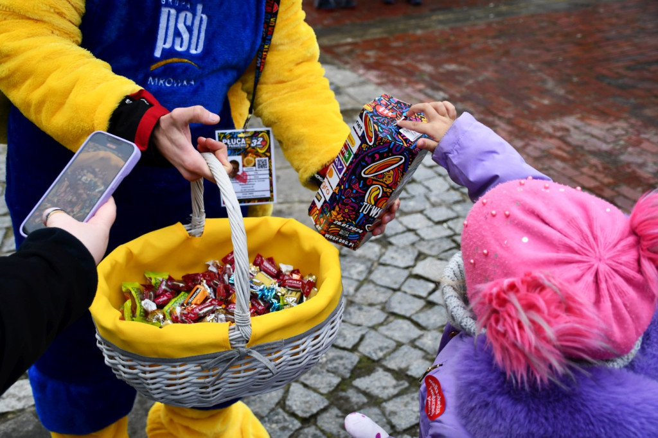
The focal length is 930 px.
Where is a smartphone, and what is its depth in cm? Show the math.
Location: (87, 180)
Opposite edges: (22, 235), (129, 141)
Apparent size = sqrt((129 - 22)**2 + (235 - 141)**2) = 142 px
Real size ~ 16.0 cm
Depth = focal length * real size / apparent size = 930 * 16.0 / 142 = 104.8 cm
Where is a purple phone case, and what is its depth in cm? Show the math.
Location: (110, 186)
Opposite edges: (19, 228), (137, 148)
Apparent size = sqrt((137 - 19)**2 + (228 - 148)**2) = 143 px
Real size ~ 16.2 cm
Depth = focal length * real size / apparent size = 930 * 16.2 / 143 = 105.4 cm
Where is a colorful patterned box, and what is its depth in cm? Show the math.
Location: (366, 173)
Opposite edges: (332, 241), (403, 102)
Apparent size = sqrt((403 - 332)**2 + (241 - 102)**2) = 156 px
Real size ~ 19.4 cm
Depth = focal length * real size / apparent size = 930 * 19.4 / 156 = 115.7 cm
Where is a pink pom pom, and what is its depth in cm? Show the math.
Location: (537, 327)
Opposite edges: (473, 302), (600, 349)
Apparent size = sqrt((600 - 473)**2 + (349 - 302)**2) = 135 px
Real size ~ 12.9 cm
Depth = focal length * real size / apparent size = 930 * 12.9 / 135 = 88.9 cm
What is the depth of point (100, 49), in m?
1.164
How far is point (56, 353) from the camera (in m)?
1.280
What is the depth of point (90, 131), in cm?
110.0
